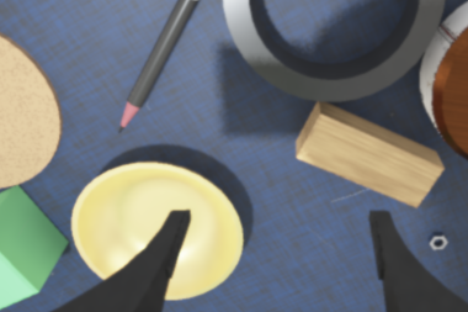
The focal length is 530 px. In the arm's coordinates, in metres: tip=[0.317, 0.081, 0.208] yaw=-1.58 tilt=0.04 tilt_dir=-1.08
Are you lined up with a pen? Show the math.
Pen: pixel (164, 46)
Going straight down, the gripper lands at: (284, 85)
Offset right in the image: about -0.058 m
Offset up in the image: about 0.024 m
Image right, in the arm's axes = (cos(yaw), sin(yaw)) = (cos(-1.58), sin(-1.58)) = (-0.009, -1.000)
Image up, in the arm's axes = (-sin(yaw), cos(yaw)) = (1.000, -0.009)
Move = offset right * image right + offset up * image up = -0.058 * (-0.009, -1.000) + 0.024 * (1.000, -0.009) = (0.025, 0.058) m
Target = tip + move = (0.317, 0.081) + (0.025, 0.058) = (0.342, 0.139) m
Length of the move = sqrt(0.025^2 + 0.058^2) = 0.063 m
Lined up (within 0.02 m)? 0.063 >= 0.02, so no
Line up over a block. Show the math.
Block: pixel (368, 154)
Going straight down, the gripper lands at: (284, 85)
Offset right in the image: about 0.043 m
Offset up in the image: about -0.031 m
Image right, in the arm's axes = (cos(yaw), sin(yaw)) = (cos(-1.58), sin(-1.58)) = (-0.009, -1.000)
Image up, in the arm's axes = (-sin(yaw), cos(yaw)) = (1.000, -0.009)
Move = offset right * image right + offset up * image up = 0.043 * (-0.009, -1.000) + (-0.031) * (1.000, -0.009) = (-0.031, -0.043) m
Target = tip + move = (0.317, 0.081) + (-0.031, -0.043) = (0.286, 0.038) m
Length of the move = sqrt((-0.031)^2 + (-0.043)^2) = 0.053 m
Lined up before the move (within 0.02 m)? 0.053 >= 0.02, so no
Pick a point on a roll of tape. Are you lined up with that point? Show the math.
Roll of tape: pixel (393, 47)
Going straight down, the gripper lands at: (284, 85)
Offset right in the image: about 0.053 m
Offset up in the image: about 0.025 m
Image right, in the arm's axes = (cos(yaw), sin(yaw)) = (cos(-1.58), sin(-1.58)) = (-0.009, -1.000)
Image up, in the arm's axes = (-sin(yaw), cos(yaw)) = (1.000, -0.009)
Move = offset right * image right + offset up * image up = 0.053 * (-0.009, -1.000) + 0.025 * (1.000, -0.009) = (0.025, -0.053) m
Target = tip + move = (0.317, 0.081) + (0.025, -0.053) = (0.342, 0.028) m
Length of the move = sqrt(0.025^2 + (-0.053)^2) = 0.059 m
Lined up (within 0.02 m)? 0.059 >= 0.02, so no
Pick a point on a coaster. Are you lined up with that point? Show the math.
Coaster: pixel (1, 110)
Going straight down, the gripper lands at: (284, 85)
Offset right in the image: about -0.149 m
Offset up in the image: about -0.010 m
Image right, in the arm's axes = (cos(yaw), sin(yaw)) = (cos(-1.58), sin(-1.58)) = (-0.009, -1.000)
Image up, in the arm's axes = (-sin(yaw), cos(yaw)) = (1.000, -0.009)
Move = offset right * image right + offset up * image up = -0.149 * (-0.009, -1.000) + (-0.010) * (1.000, -0.009) = (-0.009, 0.149) m
Target = tip + move = (0.317, 0.081) + (-0.009, 0.149) = (0.308, 0.230) m
Length of the move = sqrt((-0.009)^2 + 0.149^2) = 0.149 m
Lined up (within 0.02 m)? 0.149 >= 0.02, so no
